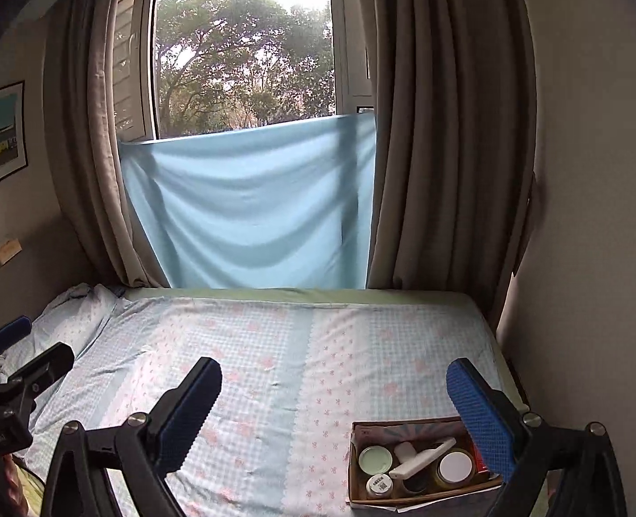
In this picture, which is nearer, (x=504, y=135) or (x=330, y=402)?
(x=330, y=402)

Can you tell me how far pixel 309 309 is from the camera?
3.042 ft

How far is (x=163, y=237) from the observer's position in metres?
1.269

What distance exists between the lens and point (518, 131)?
637mm

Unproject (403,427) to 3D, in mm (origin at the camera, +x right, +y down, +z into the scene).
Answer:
(170, 336, 455)

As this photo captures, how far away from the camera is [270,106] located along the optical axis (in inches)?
38.38

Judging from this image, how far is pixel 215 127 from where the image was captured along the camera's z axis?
1.032 m

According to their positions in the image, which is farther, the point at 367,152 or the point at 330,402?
the point at 367,152

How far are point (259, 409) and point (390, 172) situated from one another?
0.783 m

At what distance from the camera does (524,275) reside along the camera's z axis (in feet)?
2.570

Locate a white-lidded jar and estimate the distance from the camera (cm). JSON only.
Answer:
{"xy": [457, 465], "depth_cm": 37.1}

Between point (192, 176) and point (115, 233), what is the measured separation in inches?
17.34

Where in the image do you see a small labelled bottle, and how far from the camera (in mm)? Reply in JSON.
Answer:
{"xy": [379, 485], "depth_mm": 337}

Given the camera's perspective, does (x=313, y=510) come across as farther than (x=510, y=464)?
Yes

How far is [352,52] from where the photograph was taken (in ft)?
2.653

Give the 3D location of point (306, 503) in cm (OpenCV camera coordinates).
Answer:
(-3.2, 49.0, 38.6)

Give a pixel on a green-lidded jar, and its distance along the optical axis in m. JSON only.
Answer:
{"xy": [376, 458], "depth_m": 0.434}

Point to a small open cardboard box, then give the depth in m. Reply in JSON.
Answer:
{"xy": [402, 425], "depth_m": 0.452}

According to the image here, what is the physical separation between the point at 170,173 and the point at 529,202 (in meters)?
1.459

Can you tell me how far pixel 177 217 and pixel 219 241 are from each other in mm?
252

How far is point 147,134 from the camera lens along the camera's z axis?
103.1cm
